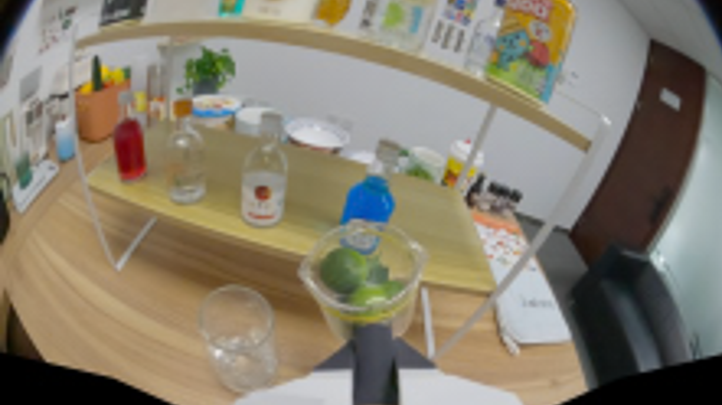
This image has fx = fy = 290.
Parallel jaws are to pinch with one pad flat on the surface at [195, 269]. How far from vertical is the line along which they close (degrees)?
0°

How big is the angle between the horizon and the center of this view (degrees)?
33°

